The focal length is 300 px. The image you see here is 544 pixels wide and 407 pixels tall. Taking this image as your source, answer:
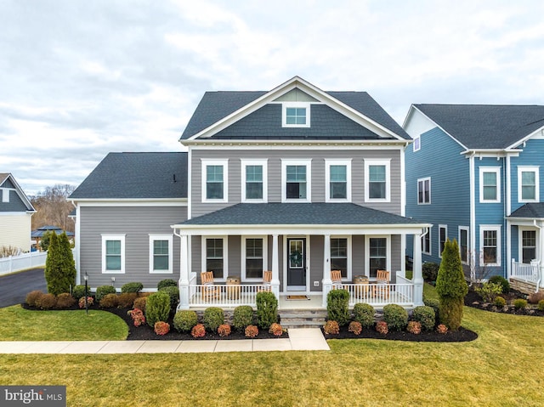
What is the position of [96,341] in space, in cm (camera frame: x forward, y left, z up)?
(905, 537, -421)

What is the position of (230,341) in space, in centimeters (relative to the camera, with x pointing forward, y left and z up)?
(904, 126, -420)

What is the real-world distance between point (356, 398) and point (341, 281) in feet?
20.5

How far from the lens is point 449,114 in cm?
1855

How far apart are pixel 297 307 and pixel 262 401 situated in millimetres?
4811

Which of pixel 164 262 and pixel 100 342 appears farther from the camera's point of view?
pixel 164 262

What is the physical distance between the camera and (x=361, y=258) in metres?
12.6

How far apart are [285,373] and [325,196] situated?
7.59 m

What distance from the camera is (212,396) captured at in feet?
20.5

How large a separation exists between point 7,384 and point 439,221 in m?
19.9

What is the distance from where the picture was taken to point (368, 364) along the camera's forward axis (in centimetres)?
751

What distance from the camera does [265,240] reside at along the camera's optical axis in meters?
12.6

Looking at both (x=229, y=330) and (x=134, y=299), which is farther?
(x=134, y=299)

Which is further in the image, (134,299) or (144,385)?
(134,299)

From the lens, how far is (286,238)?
40.9ft

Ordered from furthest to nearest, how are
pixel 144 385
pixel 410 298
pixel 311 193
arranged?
pixel 311 193, pixel 410 298, pixel 144 385

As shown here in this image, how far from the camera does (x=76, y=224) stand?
13797 millimetres

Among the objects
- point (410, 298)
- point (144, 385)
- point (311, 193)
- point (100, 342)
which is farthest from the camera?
point (311, 193)

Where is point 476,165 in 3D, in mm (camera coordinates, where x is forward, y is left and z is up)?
(15141, -10449, 1955)

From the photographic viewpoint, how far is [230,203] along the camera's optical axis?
12.8m

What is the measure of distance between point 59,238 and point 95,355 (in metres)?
7.08

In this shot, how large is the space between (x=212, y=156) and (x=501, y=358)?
38.3ft

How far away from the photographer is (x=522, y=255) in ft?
48.9
